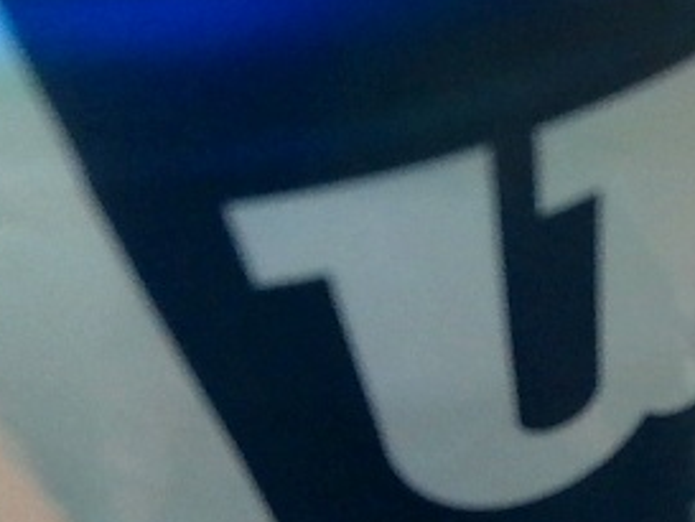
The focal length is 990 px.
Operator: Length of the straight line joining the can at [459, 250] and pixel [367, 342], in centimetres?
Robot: 0.8 cm
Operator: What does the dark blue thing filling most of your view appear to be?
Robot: It looks like part of a rounded container, such as a can, but it is too close up to be sure.
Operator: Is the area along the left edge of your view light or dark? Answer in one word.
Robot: Light
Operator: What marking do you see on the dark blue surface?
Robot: It has large, pale grey-white lettering with a shape like a letter u.
